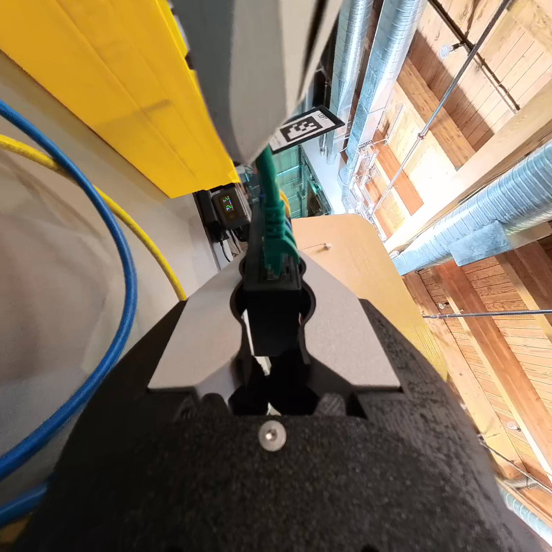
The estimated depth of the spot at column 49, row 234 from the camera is 0.13 m.
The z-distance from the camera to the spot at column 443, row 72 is 2.79 m.
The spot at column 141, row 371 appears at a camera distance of 0.07 m.
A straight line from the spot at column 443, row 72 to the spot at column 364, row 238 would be 3.82 m long.
